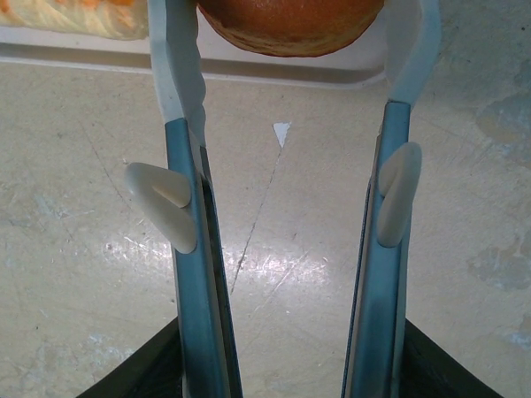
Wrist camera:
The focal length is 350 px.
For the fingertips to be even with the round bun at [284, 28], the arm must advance 59 millimetres.
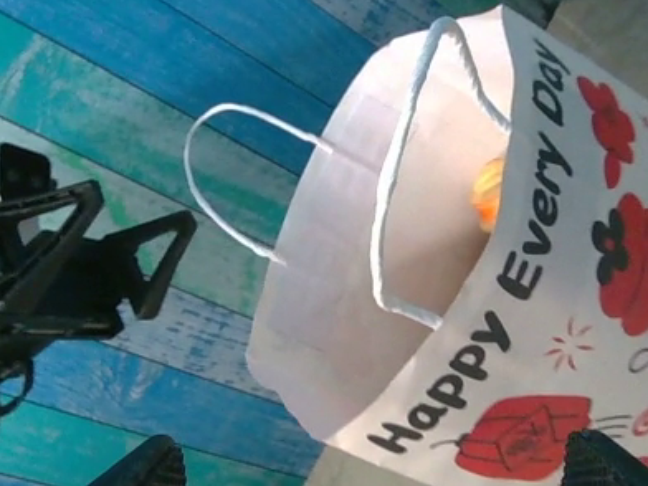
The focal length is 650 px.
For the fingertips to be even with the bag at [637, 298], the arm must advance 150 millimetres.
